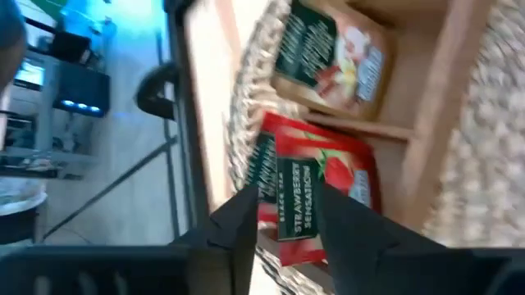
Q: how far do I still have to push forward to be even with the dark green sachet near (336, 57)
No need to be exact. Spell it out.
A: Three inches.
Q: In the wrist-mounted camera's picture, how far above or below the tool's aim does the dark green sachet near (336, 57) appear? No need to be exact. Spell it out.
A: Up: two inches.
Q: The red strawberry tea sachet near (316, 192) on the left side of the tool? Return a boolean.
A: False
